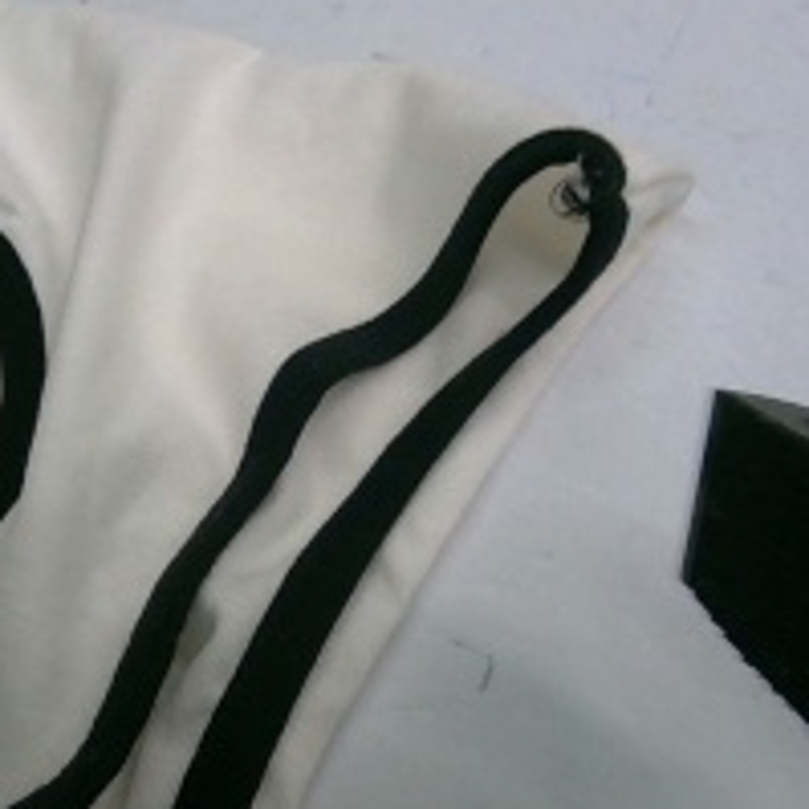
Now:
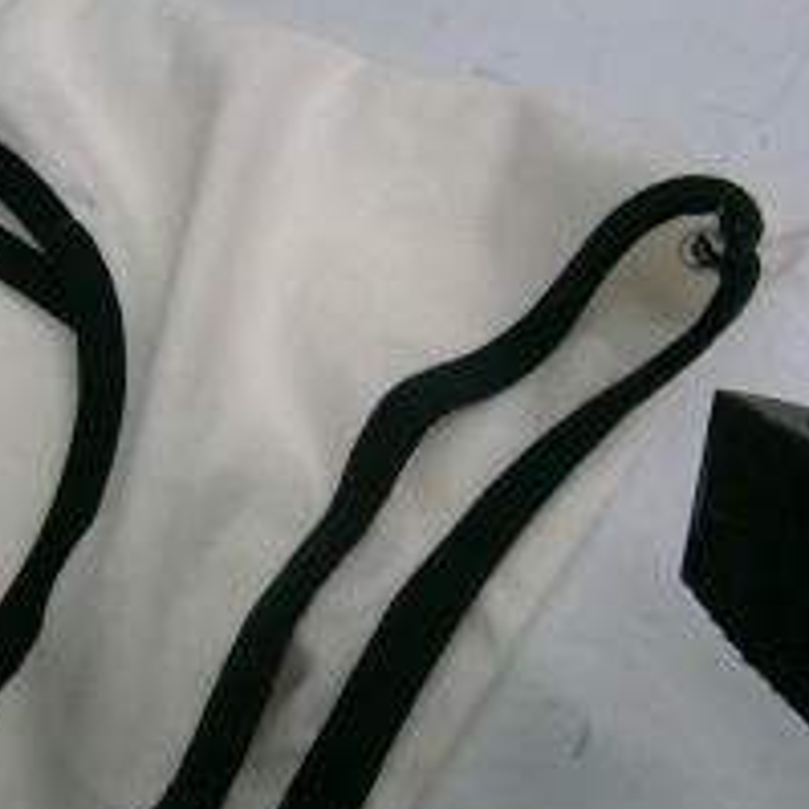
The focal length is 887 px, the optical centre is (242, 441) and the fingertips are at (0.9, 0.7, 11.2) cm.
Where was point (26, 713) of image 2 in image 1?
out of view
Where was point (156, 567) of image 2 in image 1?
[63, 542]
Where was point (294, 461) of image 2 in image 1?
[201, 433]
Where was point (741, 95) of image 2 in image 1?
[628, 58]
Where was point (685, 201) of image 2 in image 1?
[548, 153]
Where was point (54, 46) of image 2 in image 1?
out of view
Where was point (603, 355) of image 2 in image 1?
[494, 309]
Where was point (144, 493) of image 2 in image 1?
[47, 474]
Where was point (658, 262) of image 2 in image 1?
[532, 214]
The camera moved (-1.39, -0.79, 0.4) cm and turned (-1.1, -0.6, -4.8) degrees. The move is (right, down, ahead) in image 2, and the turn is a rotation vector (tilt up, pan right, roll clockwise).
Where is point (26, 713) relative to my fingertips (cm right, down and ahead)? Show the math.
In image 1: out of view, so can't triangulate
Depth ~ 12.6 cm
Right of the camera = (x - centre x) * depth / focal length = (26 - 242) * 12.6 / 887 = -3.1 cm
Down from the camera = (y - centre y) * depth / focal length = (713 - 441) * 12.6 / 887 = 3.9 cm
Offset = (right, down, depth) - fingertips = (-3.1, 3.9, 12.6) - (0.9, 0.7, 11.2) = (-4.0, 3.2, 1.4) cm
If I closed now, would that point be between the fingertips? no
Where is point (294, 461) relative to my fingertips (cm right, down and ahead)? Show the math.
In image 1: (201, 433)
Lens distortion: small
Corrected for the turn = (201, 433) rotated by (1.1, 0.6, 4.8) degrees = (212, 413)
Shift in x = 212 - 294 = -82 px
Pixels from centre = 212 - 242 = -30 px
Depth = (focal length * move right - pixels from centre * move ahead) / shift = (887 * (-1.39) - (-30) * 0.4) / (-82) = (-1232.93 - (-12)) / (-82) = -1220.93 / (-82) = 14.9 cm
Right of the camera = (x - centre x) * depth / focal length = (294 - 242) * 14.9 / 887 = 0.9 cm
Down from the camera = (y - centre y) * depth / focal length = (461 - 441) * 14.9 / 887 = 0.3 cm
Offset = (right, down, depth) - fingertips = (0.9, 0.3, 14.9) - (0.9, 0.7, 11.2) = (0.0, -0.4, 3.7) cm
If I closed now, would that point be between the fingertips? no
